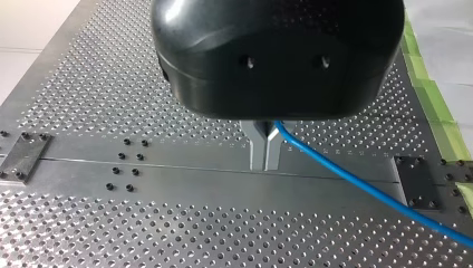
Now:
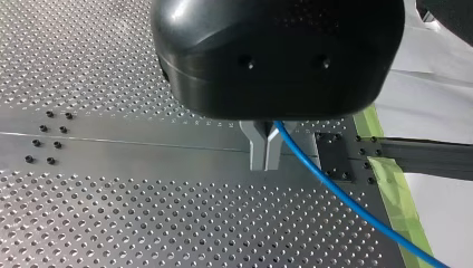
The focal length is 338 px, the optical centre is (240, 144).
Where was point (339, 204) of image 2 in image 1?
[428, 237]
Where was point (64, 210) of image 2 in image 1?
[143, 238]
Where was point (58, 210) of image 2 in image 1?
[138, 238]
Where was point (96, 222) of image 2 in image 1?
[174, 251]
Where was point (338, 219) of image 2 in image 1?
[428, 253]
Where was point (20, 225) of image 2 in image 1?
[104, 252]
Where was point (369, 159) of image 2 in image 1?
[458, 185]
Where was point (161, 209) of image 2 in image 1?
[237, 238]
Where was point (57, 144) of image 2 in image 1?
[135, 171]
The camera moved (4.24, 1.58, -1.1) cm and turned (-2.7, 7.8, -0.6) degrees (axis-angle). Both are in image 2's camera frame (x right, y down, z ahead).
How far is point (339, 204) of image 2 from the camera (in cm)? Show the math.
Match in image 1: (428, 237)
Lens distortion: small
Without the rotation = (428, 237) rotated by (2.7, -7.8, 0.6) degrees = (369, 216)
Disparity in x = 369 − 339 = 30 px
Pixels from centre = 369 − 240 = 129 px
Depth = (focal length × move right − pixels from centre × move ahead) ÷ disparity = (338 × 4.24 − 129 × (-1.1)) ÷ 30 = (1433.12 − (-141.9)) ÷ 30 = 1575.02 ÷ 30 = 52.5 cm
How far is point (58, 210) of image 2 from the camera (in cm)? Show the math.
Match in image 1: (138, 238)
Lens distortion: small
Without the rotation = (138, 238) rotated by (2.7, -7.8, 0.6) degrees = (86, 224)
Disparity in x = 86 − 58 = 28 px
Pixels from centre = 86 − 240 = -154 px
Depth = (focal length × move right − pixels from centre × move ahead) ÷ disparity = (338 × 4.24 − (-154) × (-1.1)) ÷ 28 = (1433.12 − 169.4) ÷ 28 = 1263.72 ÷ 28 = 45.1 cm
